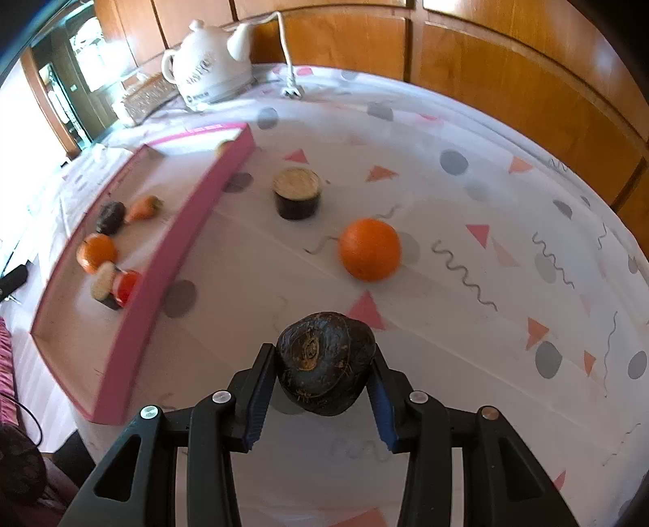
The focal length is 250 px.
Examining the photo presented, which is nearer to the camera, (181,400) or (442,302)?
(181,400)

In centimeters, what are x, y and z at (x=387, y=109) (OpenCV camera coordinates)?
(7.6, -19.3, 22.1)

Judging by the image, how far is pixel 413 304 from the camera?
15.4 cm

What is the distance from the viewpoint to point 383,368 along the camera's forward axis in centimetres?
9.4

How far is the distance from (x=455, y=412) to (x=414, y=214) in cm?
16.0

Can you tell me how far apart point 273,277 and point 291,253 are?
0.02 meters

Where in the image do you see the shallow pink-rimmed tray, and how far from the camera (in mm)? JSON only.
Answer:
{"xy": [162, 275], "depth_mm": 156}

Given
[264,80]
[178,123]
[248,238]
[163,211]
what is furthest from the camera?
[264,80]

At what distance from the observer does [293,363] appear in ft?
0.34

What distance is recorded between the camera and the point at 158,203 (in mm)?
197

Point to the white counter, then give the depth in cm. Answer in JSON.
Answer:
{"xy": [466, 324], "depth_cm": 14.5}

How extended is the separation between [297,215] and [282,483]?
18.2cm

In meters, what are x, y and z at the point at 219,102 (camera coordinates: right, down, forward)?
(-0.186, -0.335, 0.347)

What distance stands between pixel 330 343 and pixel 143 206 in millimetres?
221

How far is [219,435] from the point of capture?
58mm

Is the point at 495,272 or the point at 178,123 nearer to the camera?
the point at 495,272

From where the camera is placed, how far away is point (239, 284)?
0.549 feet

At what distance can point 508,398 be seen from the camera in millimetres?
117

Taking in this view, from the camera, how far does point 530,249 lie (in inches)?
6.55
